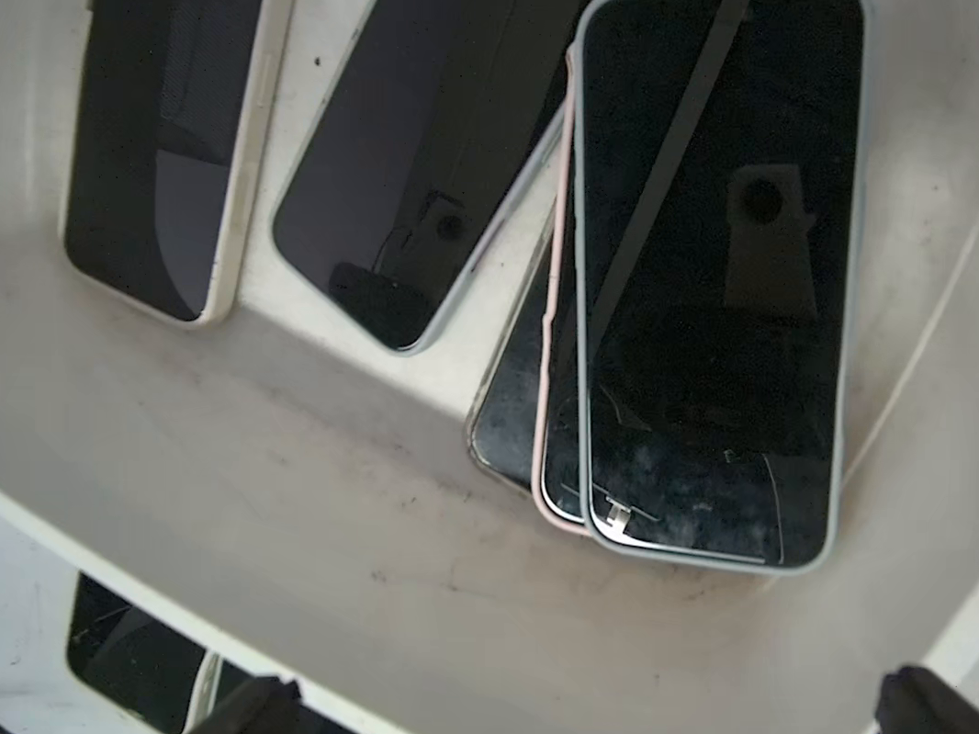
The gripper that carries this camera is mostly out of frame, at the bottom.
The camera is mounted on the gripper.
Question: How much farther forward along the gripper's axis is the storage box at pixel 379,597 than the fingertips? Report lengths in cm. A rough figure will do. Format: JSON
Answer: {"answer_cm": 8}

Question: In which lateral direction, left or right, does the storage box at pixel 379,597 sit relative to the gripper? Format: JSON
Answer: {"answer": "left"}

